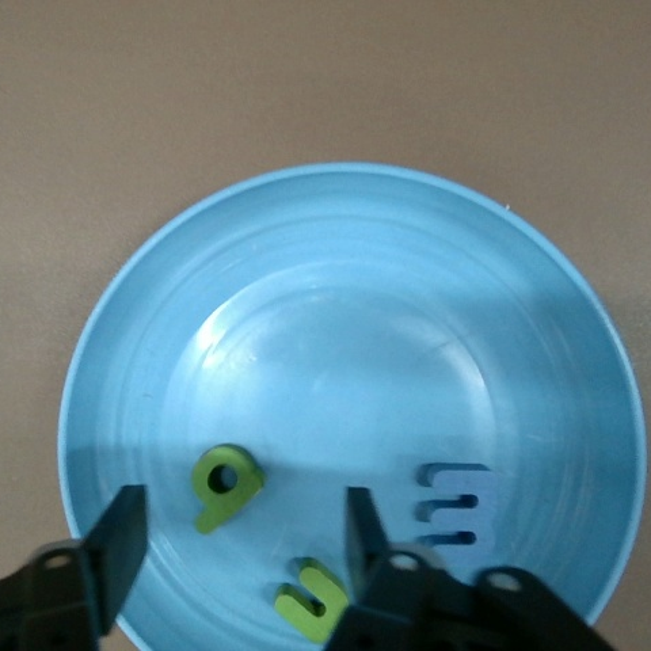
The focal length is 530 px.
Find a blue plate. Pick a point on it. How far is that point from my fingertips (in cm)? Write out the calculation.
Where the fingertips would meet: pixel (244, 530), depth ≈ 16.4 cm
Blue plate: pixel (354, 312), depth ≈ 19.8 cm
Ahead = object depth - fingertip depth = 19.8 - 16.4 = 3.4 cm
Right of the fingertips ≈ 3.9 cm
Down from the fingertips ≈ -6.9 cm
Distance = √(ahead² + right² + down²) = √(3.4² + 3.9² + (-6.9)²) = 8.6 cm
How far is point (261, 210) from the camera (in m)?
0.187
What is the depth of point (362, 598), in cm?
9.7
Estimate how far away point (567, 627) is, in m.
0.092
